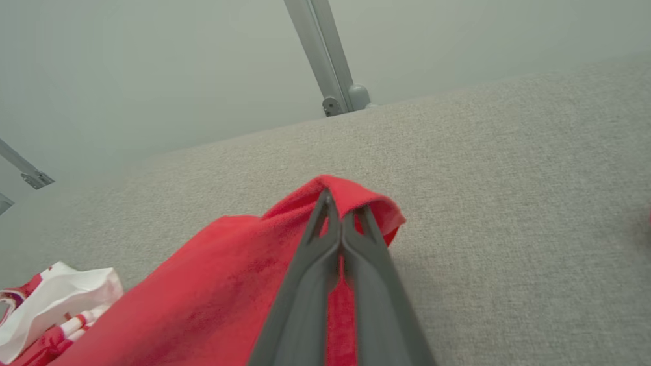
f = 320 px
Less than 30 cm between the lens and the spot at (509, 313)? yes
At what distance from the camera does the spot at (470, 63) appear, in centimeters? 58.0 cm, roughly.
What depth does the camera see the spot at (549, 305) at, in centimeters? 16.4 cm, roughly.
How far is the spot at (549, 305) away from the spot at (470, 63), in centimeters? That's roughly 52.7 cm.
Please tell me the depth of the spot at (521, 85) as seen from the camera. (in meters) It's about 0.305 m away.
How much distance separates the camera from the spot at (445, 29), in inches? Roughly 21.4 in.
